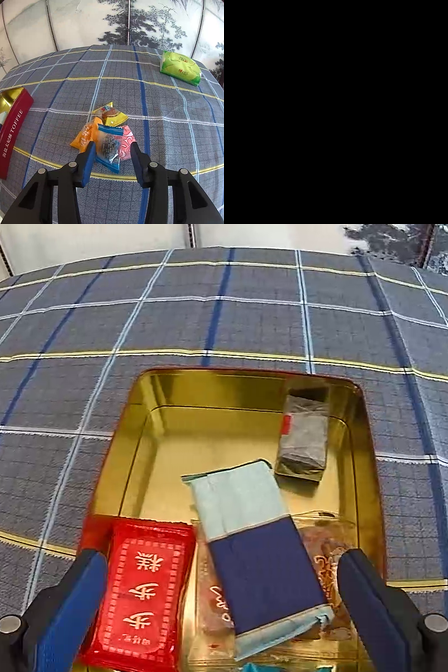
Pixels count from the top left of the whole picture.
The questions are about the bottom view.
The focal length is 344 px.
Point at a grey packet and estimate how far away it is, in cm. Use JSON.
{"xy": [303, 434], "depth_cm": 24.3}
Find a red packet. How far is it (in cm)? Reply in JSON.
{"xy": [141, 601], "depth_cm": 20.0}
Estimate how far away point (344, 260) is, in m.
0.453
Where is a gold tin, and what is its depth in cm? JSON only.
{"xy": [136, 439], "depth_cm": 26.7}
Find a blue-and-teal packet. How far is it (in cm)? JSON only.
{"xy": [258, 557], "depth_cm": 18.8}
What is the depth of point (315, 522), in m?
0.217
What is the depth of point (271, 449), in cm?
27.1
